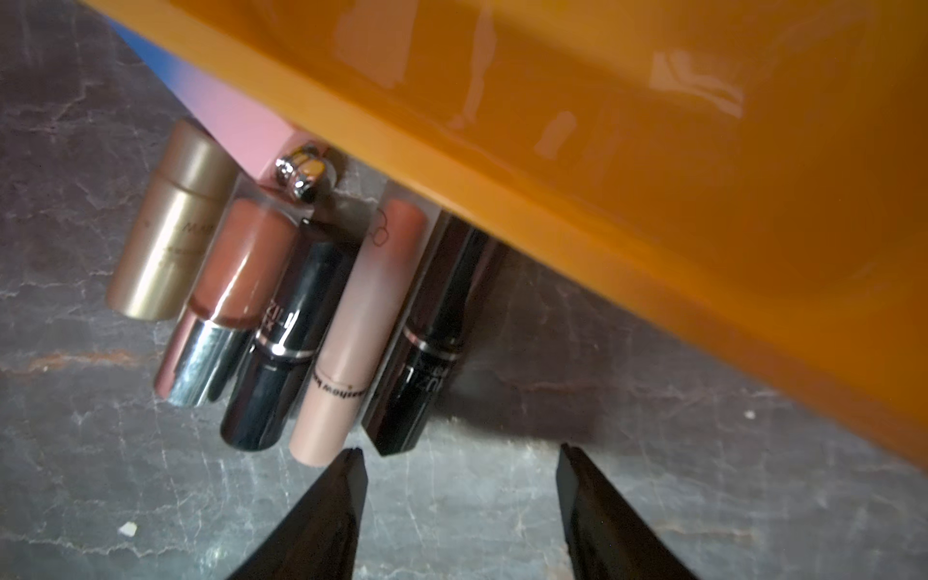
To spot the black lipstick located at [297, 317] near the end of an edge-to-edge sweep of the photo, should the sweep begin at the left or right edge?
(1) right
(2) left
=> 1
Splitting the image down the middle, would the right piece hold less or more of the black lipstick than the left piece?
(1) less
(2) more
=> 1
